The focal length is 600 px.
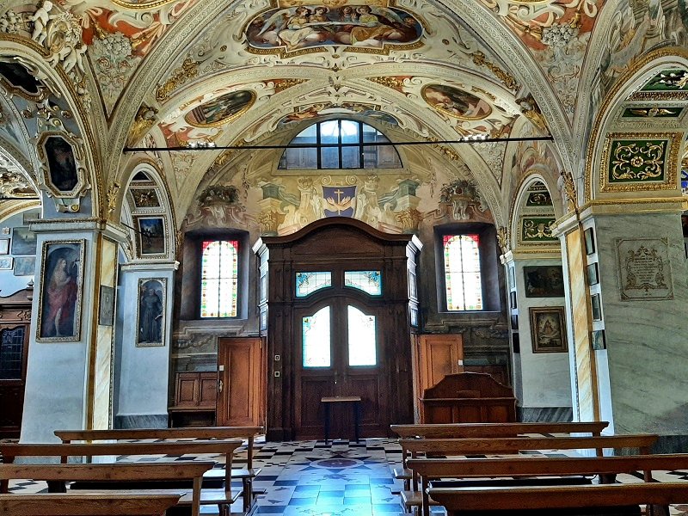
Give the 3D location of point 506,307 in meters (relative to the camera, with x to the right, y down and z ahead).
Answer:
(3.93, 1.20, 14.51)

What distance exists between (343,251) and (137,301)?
17.3 ft

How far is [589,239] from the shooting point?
9672 millimetres

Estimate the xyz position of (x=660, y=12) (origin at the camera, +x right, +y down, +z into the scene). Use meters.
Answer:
(3.96, -3.07, 7.48)

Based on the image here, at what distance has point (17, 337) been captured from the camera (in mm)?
14789

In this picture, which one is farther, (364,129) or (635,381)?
(364,129)

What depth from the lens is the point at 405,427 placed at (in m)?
6.43

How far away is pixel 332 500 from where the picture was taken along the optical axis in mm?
6910

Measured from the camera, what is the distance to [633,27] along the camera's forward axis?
816 cm

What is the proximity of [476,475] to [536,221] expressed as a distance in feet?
34.7

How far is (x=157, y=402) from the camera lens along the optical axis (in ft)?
45.6

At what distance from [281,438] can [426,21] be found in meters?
8.25

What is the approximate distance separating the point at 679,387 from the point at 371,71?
26.4 feet

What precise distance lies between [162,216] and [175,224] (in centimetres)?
38

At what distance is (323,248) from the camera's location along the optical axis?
12953 millimetres

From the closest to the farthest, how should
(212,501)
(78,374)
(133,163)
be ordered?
(212,501) < (78,374) < (133,163)

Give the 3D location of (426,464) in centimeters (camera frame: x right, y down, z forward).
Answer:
(57, 143, 412)

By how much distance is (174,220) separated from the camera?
568 inches

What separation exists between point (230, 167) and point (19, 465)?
37.9ft

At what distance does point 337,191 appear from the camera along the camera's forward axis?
1532cm

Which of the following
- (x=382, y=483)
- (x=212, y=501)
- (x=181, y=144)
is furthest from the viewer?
(x=181, y=144)

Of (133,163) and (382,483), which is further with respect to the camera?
(133,163)

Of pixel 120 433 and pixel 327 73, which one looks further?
pixel 327 73
